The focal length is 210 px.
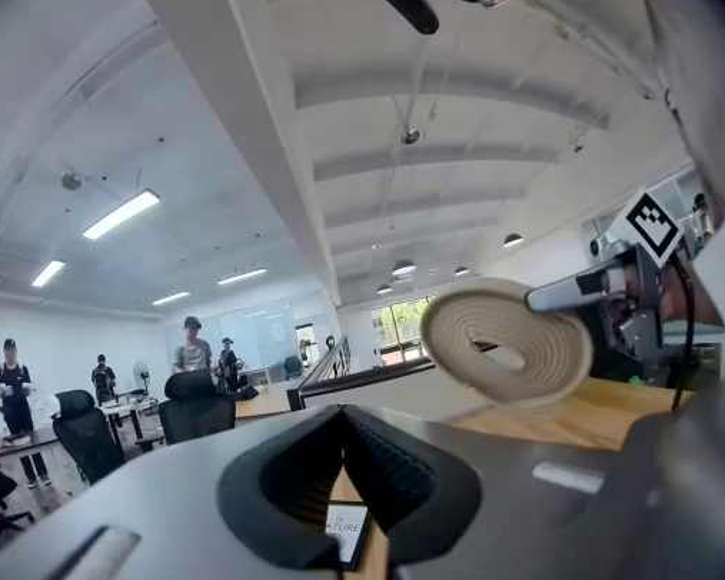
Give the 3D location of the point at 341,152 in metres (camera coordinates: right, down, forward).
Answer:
(-0.309, -2.215, 3.146)

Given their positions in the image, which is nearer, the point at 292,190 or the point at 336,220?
the point at 292,190

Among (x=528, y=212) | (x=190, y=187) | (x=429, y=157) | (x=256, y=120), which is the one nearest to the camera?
(x=256, y=120)

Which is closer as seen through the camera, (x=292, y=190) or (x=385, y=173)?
(x=292, y=190)

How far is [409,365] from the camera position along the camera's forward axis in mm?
905

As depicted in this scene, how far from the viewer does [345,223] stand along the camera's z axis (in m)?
5.009

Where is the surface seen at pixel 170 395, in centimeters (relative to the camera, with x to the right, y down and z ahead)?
(-113.9, 62.1, 91.8)

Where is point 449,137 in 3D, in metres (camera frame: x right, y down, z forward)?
(1.586, -2.724, 3.351)

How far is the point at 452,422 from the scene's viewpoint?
772mm

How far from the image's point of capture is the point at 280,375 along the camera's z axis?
5.017 m

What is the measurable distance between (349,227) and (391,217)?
1074 millimetres

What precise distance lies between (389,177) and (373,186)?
1.199ft

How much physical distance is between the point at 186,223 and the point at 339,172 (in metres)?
3.000

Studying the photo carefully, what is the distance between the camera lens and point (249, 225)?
4.159 meters

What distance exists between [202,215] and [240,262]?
233.1cm

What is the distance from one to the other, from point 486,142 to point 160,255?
7.379 meters

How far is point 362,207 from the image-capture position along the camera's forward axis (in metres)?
4.955

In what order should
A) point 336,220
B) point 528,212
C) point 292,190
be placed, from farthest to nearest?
point 528,212 > point 336,220 > point 292,190

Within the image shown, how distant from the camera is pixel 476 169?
14.122ft

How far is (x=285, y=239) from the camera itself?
17.280 feet

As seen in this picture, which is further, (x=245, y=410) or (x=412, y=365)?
(x=245, y=410)

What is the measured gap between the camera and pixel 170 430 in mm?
832

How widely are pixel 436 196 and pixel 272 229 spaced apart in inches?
161.55
